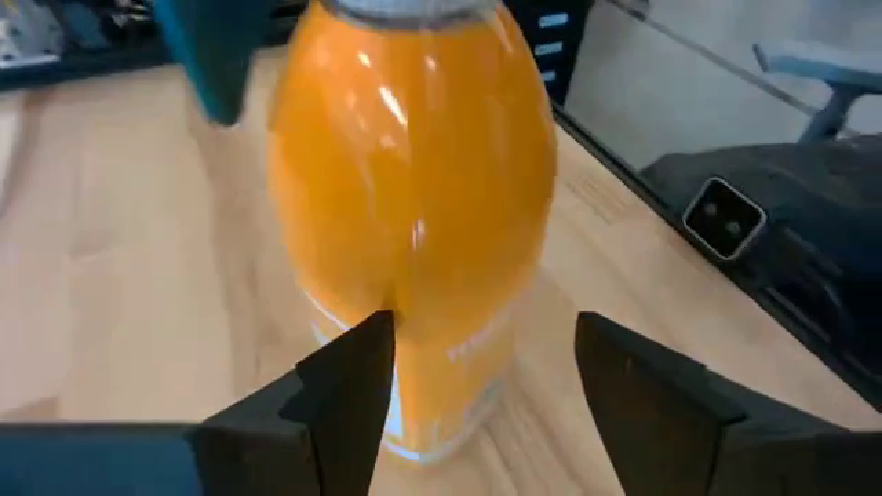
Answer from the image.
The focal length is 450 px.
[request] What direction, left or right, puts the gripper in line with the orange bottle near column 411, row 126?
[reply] left
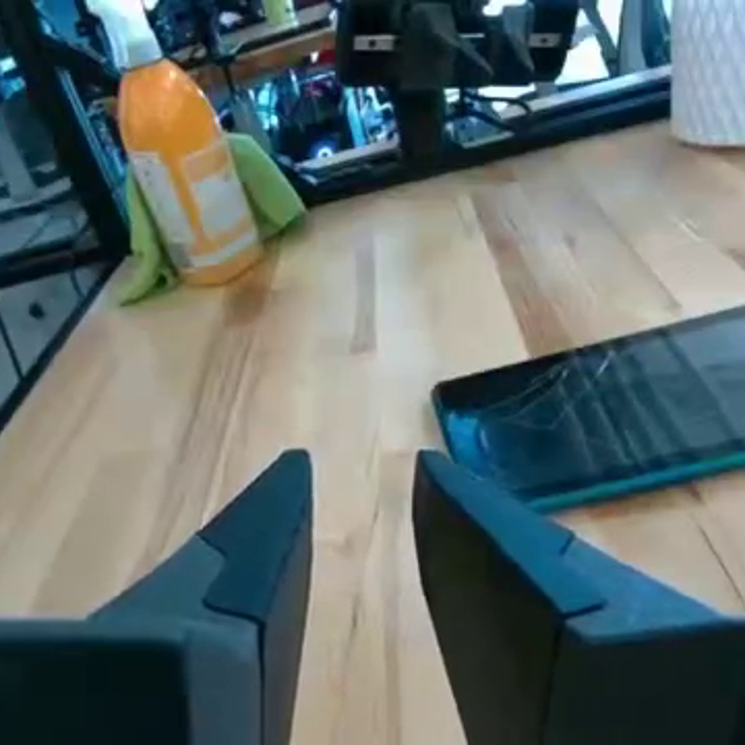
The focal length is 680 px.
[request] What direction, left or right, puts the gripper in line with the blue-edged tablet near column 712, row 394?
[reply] right
